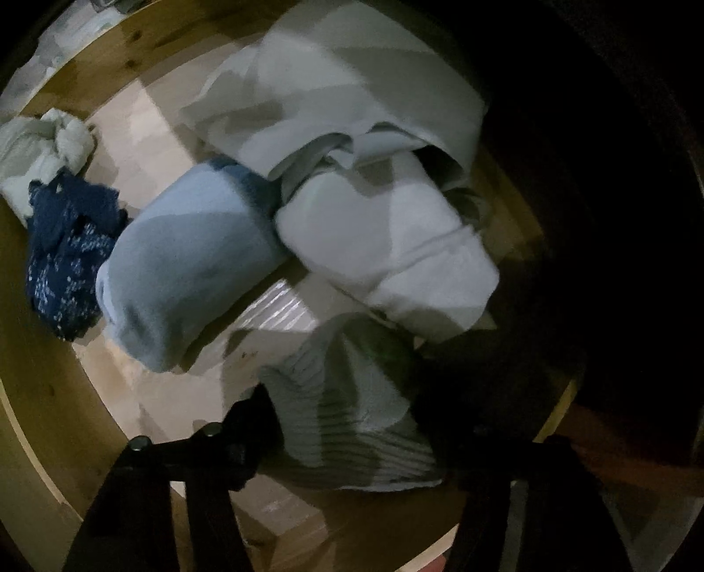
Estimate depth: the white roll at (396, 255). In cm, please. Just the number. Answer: 9.2
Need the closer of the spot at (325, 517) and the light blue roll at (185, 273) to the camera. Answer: light blue roll at (185, 273)
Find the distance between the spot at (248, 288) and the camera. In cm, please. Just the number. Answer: 11.7
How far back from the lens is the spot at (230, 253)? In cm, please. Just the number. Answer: 9.8
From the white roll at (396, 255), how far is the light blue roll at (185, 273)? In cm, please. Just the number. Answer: 8.0
